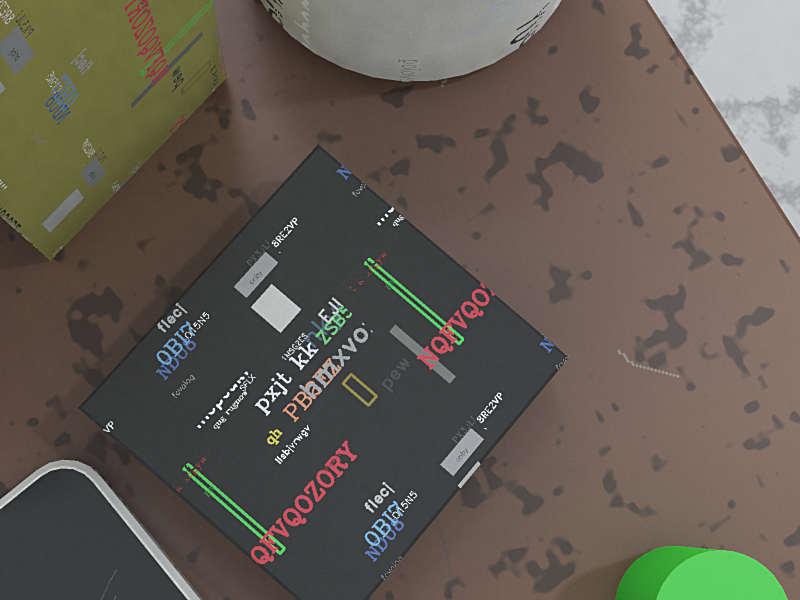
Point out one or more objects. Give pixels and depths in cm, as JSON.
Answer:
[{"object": "box", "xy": [325, 385], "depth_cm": 27.9}]

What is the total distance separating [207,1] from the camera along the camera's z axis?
267 millimetres

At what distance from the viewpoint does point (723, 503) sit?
309 mm

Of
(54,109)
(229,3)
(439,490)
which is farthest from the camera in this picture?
(229,3)

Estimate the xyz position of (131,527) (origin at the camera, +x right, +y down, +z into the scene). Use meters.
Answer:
(-0.062, 0.052, 0.290)

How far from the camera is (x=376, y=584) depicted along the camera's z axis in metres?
0.273

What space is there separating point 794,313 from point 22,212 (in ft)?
0.615

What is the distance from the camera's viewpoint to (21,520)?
11.36 inches

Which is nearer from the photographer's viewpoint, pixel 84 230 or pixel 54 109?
pixel 54 109

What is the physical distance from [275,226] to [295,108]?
4.6 centimetres

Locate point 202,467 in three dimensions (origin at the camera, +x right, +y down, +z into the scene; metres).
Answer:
(-0.043, 0.036, 0.274)

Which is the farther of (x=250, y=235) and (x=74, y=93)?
(x=250, y=235)

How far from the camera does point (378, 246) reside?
11.23 inches

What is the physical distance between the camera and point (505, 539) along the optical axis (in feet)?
0.997

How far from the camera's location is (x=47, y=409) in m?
0.301

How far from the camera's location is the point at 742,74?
1.057m

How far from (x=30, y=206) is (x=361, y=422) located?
0.278 ft
